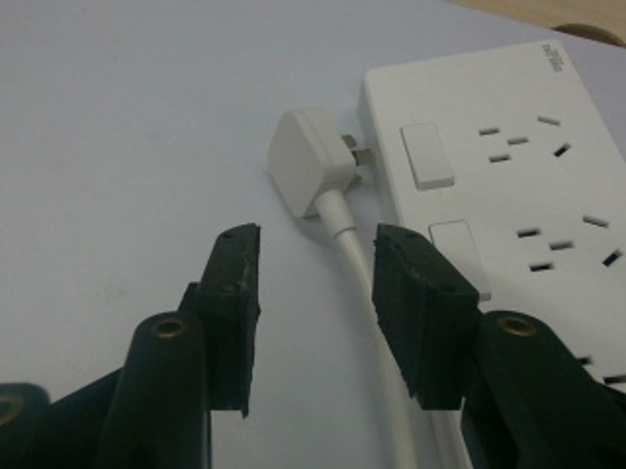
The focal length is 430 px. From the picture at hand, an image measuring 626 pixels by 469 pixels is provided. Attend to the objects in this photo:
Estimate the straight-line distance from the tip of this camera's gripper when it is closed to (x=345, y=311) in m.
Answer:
0.064

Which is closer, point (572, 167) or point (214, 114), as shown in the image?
point (572, 167)

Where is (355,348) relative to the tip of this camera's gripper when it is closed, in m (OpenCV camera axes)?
(0.016, 0.037, 0.052)

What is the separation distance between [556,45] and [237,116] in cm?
14.5

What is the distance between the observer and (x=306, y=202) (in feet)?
0.562

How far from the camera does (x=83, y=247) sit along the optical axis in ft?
0.616

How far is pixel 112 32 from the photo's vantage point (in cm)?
24.4

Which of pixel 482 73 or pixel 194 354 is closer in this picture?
pixel 194 354

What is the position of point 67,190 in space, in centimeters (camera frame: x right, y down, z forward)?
(-12.2, -2.2, 20.1)

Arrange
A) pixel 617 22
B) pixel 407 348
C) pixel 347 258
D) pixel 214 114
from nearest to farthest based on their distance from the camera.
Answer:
pixel 407 348 → pixel 347 258 → pixel 214 114 → pixel 617 22

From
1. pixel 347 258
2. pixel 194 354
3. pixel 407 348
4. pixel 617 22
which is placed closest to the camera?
pixel 194 354

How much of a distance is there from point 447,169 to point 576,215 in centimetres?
4.6

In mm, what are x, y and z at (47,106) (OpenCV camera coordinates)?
(-147, -71, 224)

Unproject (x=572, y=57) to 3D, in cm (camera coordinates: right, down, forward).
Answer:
(12.4, -8.5, 21.4)

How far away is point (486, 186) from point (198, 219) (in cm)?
12.0

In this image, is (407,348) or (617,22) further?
(617,22)

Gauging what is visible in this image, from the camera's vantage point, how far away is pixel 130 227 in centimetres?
19.1

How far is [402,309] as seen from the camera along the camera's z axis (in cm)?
8.8

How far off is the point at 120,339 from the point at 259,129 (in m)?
0.116

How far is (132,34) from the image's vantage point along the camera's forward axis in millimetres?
242

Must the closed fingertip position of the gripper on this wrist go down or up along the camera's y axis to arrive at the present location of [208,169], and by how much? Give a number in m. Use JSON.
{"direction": "up", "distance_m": 0.038}

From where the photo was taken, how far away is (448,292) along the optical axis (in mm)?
76

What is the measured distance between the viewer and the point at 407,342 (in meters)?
0.085

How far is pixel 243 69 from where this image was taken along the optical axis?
0.739ft

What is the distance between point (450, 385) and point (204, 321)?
1.83 inches

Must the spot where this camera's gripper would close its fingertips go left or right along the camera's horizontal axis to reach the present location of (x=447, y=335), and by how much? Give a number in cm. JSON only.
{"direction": "right", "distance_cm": 2.4}
